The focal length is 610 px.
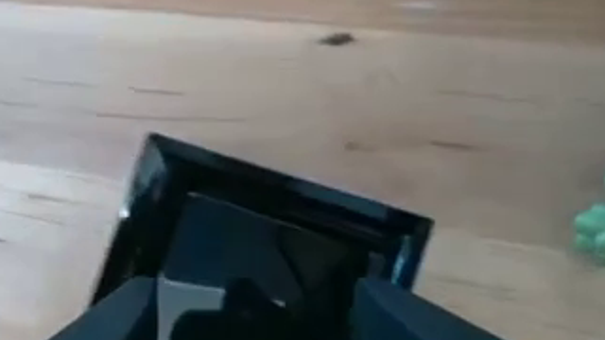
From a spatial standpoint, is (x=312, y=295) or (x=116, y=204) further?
(x=116, y=204)

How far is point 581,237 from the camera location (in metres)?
0.14

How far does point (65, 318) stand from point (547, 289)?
111 millimetres

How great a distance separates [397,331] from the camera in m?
0.09

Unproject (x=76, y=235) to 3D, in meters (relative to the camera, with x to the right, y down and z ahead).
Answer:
(-0.058, 0.017, 0.150)

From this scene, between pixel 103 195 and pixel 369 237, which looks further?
pixel 103 195

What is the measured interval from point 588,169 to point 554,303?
0.03 meters

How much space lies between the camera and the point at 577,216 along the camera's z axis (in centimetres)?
13.6

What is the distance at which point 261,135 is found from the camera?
149 millimetres

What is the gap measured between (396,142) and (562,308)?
4.8cm

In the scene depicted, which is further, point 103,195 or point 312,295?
point 103,195

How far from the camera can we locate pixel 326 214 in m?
0.13

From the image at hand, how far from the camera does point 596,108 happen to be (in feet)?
0.46

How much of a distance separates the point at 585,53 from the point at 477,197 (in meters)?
0.04

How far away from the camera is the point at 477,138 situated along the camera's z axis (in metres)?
0.14

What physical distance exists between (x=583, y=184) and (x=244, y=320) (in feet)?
0.25

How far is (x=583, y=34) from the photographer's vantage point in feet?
0.47

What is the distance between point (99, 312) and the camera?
0.08 m

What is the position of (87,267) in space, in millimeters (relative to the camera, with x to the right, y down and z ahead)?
(-54, 25, 148)

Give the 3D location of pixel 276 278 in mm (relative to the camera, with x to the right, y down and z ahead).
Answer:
(-6, 23, 131)

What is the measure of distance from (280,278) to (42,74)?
8.8 centimetres
